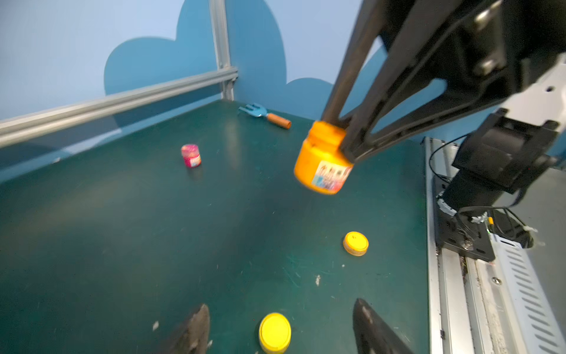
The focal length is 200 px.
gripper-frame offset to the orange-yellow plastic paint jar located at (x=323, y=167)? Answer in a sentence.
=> Go 0.027 metres to the right, 0.046 metres up and 0.051 metres forward.
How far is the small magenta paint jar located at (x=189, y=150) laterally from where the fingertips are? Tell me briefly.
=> 0.179 metres to the left, roughly.
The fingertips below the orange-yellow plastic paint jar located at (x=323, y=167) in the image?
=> Yes.
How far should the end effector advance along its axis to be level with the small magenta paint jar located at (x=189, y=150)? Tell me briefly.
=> Approx. 0.328 metres.
